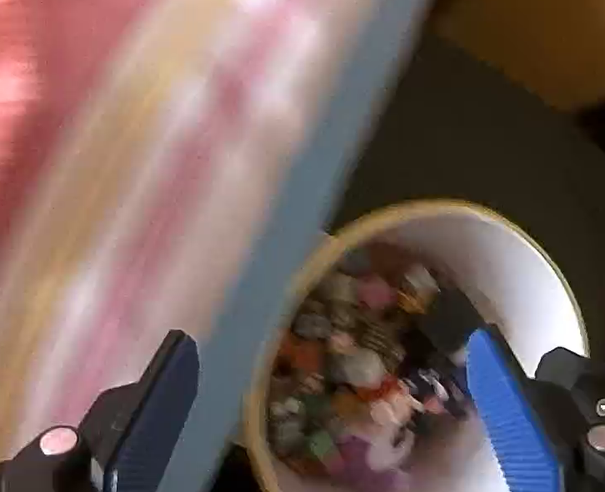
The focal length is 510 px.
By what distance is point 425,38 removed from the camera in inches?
34.77

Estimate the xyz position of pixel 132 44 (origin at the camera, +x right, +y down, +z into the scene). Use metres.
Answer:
(-0.077, -0.089, 0.210)

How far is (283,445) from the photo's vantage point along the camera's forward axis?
38.1 cm

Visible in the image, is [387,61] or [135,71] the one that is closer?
[135,71]

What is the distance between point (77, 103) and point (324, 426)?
0.304 m

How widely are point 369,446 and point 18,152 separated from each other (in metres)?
0.350

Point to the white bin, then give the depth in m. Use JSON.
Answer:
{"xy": [545, 288], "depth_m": 0.348}

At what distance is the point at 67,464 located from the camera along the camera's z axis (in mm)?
71

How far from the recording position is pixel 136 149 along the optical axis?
0.208 metres

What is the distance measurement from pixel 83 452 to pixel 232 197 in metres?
0.165

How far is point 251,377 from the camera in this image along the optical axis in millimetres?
272

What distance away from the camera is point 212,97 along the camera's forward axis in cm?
22.3

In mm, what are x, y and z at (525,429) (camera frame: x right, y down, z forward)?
(39, 33, 81)

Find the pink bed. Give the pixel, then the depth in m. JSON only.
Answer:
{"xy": [12, 105], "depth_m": 0.167}

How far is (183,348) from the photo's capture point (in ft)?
0.361

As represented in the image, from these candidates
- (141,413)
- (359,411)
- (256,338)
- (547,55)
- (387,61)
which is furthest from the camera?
(547,55)

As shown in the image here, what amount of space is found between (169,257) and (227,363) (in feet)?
0.214

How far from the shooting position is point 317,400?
0.390m

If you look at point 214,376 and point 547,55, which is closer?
point 214,376
